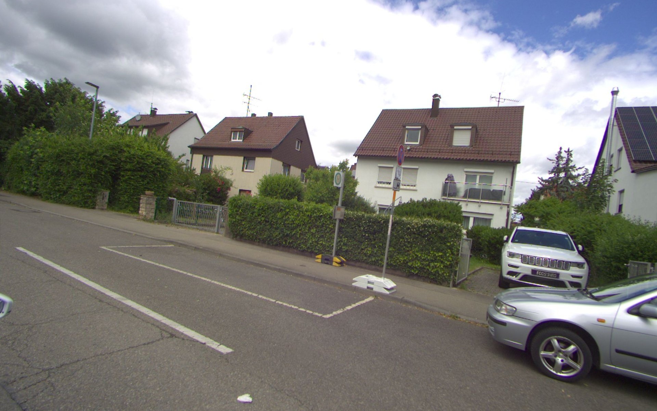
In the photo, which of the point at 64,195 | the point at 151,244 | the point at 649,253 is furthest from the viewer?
the point at 64,195

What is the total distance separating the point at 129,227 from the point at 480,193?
18079 millimetres

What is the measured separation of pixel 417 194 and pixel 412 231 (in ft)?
50.8

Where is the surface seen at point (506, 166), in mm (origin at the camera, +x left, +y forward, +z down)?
(-11120, 21219, -2926)

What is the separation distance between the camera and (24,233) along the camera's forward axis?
340 inches

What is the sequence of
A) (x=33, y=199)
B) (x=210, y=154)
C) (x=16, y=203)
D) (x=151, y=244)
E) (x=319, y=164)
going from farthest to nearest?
(x=319, y=164), (x=210, y=154), (x=33, y=199), (x=16, y=203), (x=151, y=244)

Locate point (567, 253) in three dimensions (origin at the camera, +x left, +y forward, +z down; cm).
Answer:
(-597, 848, 94)

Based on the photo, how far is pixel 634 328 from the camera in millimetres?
3547

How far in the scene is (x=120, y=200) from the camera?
710 inches

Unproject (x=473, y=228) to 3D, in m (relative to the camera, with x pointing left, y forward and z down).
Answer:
(-7.90, 18.62, 0.76)

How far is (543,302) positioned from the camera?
158 inches

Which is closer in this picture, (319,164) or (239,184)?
(239,184)

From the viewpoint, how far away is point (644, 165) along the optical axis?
60.4ft

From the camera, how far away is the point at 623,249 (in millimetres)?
8439

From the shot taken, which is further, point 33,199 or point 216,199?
point 216,199

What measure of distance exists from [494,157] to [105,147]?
2226 centimetres

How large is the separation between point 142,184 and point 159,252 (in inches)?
462

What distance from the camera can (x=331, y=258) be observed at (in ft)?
30.5

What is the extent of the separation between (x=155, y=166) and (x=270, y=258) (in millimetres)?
12927

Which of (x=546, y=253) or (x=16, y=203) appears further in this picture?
(x=16, y=203)

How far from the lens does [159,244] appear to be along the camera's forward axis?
9.78 m

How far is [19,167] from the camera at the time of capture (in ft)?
65.1

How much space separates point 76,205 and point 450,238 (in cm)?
1805
